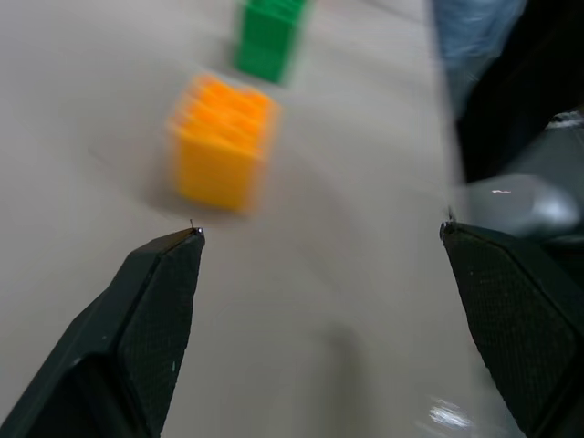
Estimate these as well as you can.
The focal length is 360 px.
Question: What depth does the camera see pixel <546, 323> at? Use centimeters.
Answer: About 6.2 cm.

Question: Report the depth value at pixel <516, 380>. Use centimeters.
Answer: About 7.0 cm.

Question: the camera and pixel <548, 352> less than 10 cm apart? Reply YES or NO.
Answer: YES.

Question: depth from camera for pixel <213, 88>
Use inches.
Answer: About 6.0 in.

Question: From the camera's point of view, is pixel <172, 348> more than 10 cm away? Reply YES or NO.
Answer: NO.

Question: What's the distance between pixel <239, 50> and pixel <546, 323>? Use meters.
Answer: About 0.206 m.

